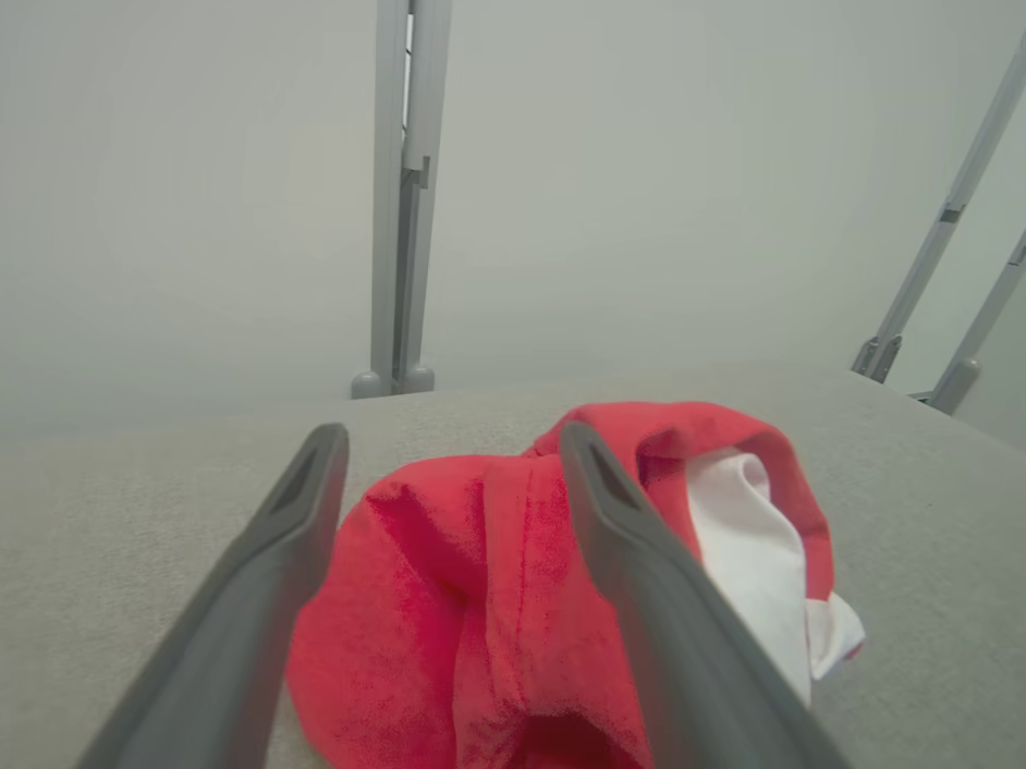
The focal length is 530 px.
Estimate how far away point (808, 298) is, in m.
0.92
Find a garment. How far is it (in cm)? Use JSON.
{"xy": [460, 661], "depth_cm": 16.0}
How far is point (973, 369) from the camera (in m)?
0.96
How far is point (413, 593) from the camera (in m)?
0.18
